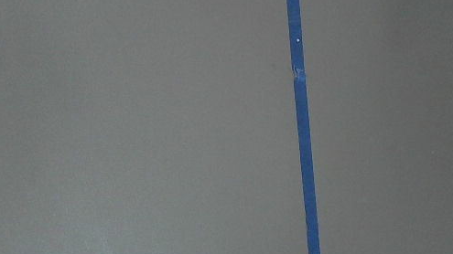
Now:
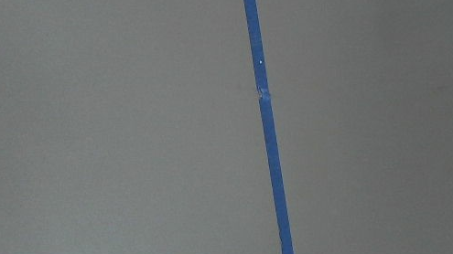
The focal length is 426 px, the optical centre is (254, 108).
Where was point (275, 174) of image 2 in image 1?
[306, 158]
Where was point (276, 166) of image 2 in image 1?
[307, 150]
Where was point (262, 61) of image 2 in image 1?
[299, 39]
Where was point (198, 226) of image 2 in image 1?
[222, 206]
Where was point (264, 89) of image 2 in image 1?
[300, 69]
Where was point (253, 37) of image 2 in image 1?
[292, 12]
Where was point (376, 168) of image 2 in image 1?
[412, 158]
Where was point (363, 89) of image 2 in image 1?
[405, 74]
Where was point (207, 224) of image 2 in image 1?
[232, 204]
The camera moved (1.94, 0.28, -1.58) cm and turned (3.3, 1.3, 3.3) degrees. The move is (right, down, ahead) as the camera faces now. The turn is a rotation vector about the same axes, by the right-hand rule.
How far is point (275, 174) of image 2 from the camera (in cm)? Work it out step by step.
Match in image 1: (306, 158)
Lens distortion: small
Without the rotation = (306, 158) rotated by (-3.3, -1.3, -3.3) degrees = (300, 180)
Disparity in x = 300 - 275 = 25 px
Pixels from centre = 300 - 254 = 46 px
Depth = (focal length * move right - pixels from centre * move ahead) / disparity = (426 * 1.94 - 46 * (-1.58)) / 25 = (826.44 - (-72.68)) / 25 = 899.12 / 25 = 36.0 cm
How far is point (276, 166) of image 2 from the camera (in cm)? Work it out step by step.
Match in image 1: (307, 150)
Lens distortion: small
Without the rotation = (307, 150) rotated by (-3.3, -1.3, -3.3) degrees = (301, 172)
Disparity in x = 301 - 276 = 25 px
Pixels from centre = 301 - 254 = 47 px
Depth = (focal length * move right - pixels from centre * move ahead) / disparity = (426 * 1.94 - 47 * (-1.58)) / 25 = (826.44 - (-74.26)) / 25 = 900.7 / 25 = 36.0 cm
